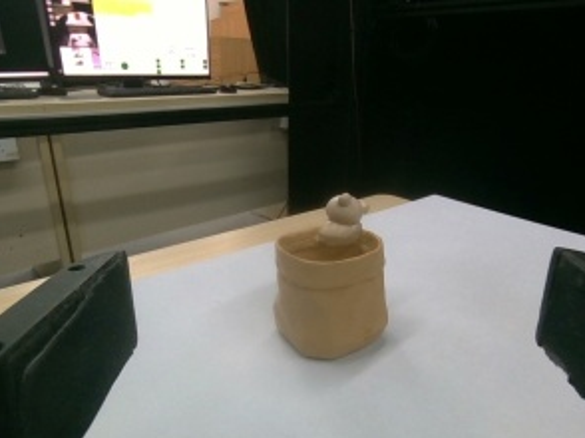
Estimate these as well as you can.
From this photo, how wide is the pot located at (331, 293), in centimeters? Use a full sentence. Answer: A grasp on the pot located at (331, 293) requires a jaw opening of about 7 cm.
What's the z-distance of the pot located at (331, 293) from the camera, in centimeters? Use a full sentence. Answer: From the viewpoint of this photo, the pot located at (331, 293) is 28 cm away.
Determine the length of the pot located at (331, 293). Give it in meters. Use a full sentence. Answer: From one end to the other, the pot located at (331, 293) is roughly 0.11 m.
